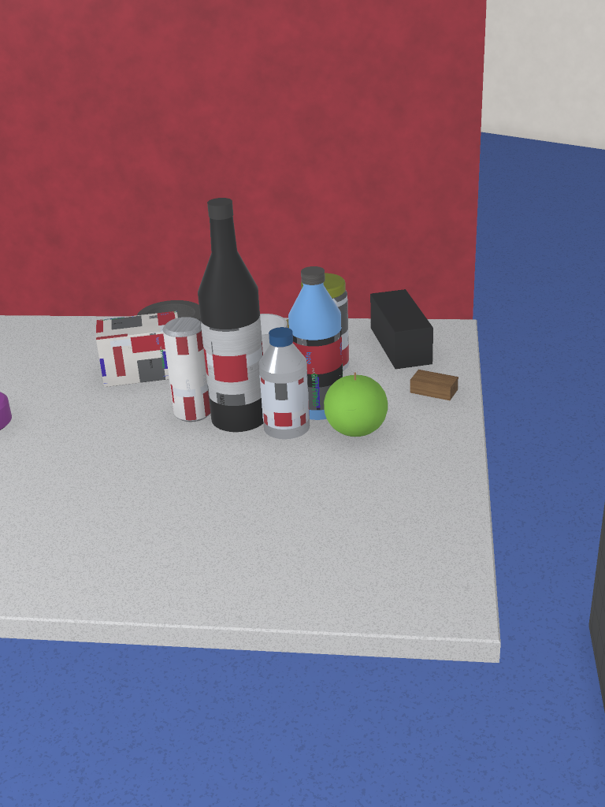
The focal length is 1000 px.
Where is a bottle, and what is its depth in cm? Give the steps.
Location: (230, 328)
Endpoints: (220, 197), (238, 431)
Size in the image = √((238 - 220)² + (431 - 197)²) = 235 px
Physical size ≈ 30.5 cm
Depth = focal length × physical size / size in the image = 1000 × 30.5 / 235 = 129.8 cm
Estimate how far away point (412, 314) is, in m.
1.46
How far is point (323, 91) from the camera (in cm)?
176.5
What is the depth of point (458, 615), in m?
0.99
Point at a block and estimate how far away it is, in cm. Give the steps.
Location: (433, 384)
Endpoints: (409, 380), (457, 389)
Size in the image = √((457 - 409)² + (389 - 380)²) = 49 px
Physical size ≈ 6.5 cm
Depth = focal length × physical size / size in the image = 1000 × 6.5 / 49 = 132.7 cm
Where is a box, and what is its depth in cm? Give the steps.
Location: (133, 348)
Endpoints: (135, 316), (143, 381)
Size in the image = √((143 - 135)² + (381 - 316)²) = 65 px
Physical size ≈ 9.5 cm
Depth = focal length × physical size / size in the image = 1000 × 9.5 / 65 = 146.2 cm
